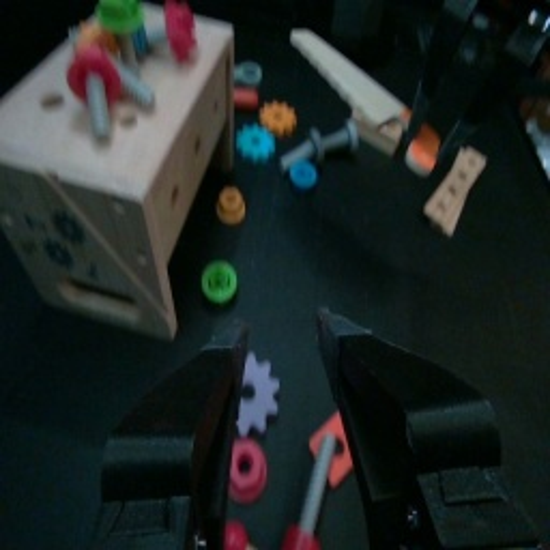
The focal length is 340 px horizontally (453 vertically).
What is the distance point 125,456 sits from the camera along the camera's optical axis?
7.0cm

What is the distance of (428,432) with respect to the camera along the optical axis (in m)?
0.072

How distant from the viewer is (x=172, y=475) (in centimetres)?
6.9

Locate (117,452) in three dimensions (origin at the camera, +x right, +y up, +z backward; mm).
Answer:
(-33, -27, -70)

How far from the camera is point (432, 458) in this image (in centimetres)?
7.1

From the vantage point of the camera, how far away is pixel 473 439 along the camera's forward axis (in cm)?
7.2

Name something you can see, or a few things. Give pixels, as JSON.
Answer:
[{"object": "purple gear", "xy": [256, 396]}, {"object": "green ring", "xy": [220, 280]}, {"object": "block", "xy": [121, 151]}]

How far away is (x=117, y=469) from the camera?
6.9 centimetres

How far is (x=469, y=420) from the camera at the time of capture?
0.073 meters

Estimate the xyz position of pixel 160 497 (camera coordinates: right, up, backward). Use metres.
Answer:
(-0.024, -0.034, -0.069)

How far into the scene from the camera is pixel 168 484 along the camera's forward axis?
0.069m
